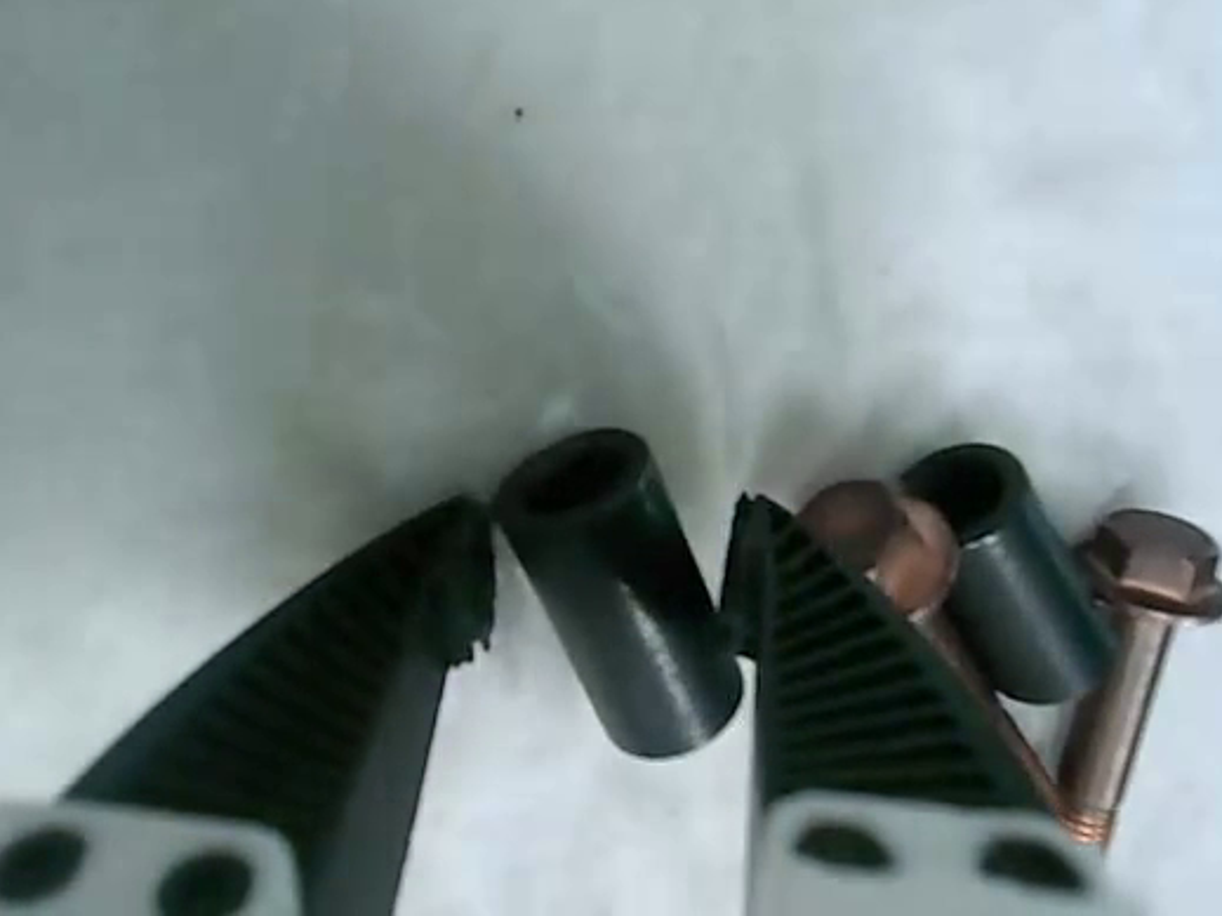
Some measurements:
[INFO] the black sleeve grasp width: 19 mm.
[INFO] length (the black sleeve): 40 mm.
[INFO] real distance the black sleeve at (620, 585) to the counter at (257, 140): 63 mm.
